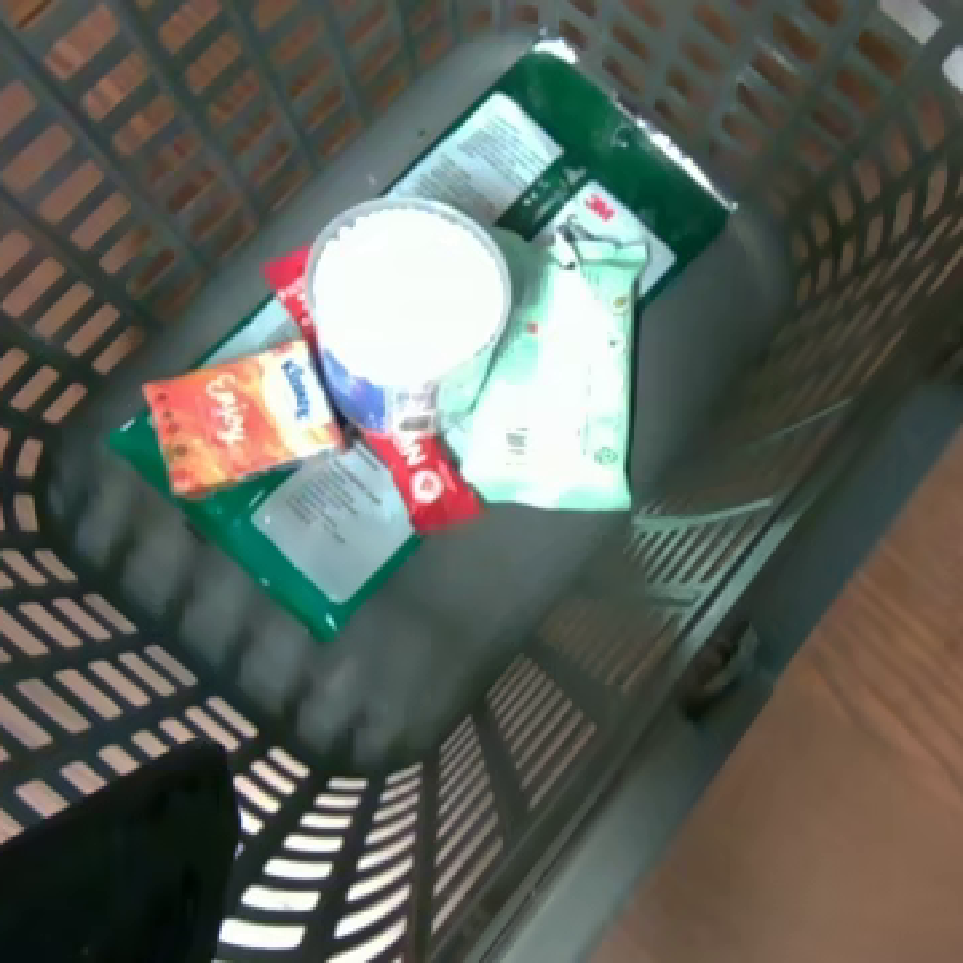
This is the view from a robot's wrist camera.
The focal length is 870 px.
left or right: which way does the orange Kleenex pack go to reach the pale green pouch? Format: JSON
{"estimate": "right"}

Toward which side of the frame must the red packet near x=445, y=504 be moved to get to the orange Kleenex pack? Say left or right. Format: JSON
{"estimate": "left"}

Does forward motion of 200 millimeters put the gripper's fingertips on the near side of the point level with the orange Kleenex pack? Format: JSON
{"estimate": true}

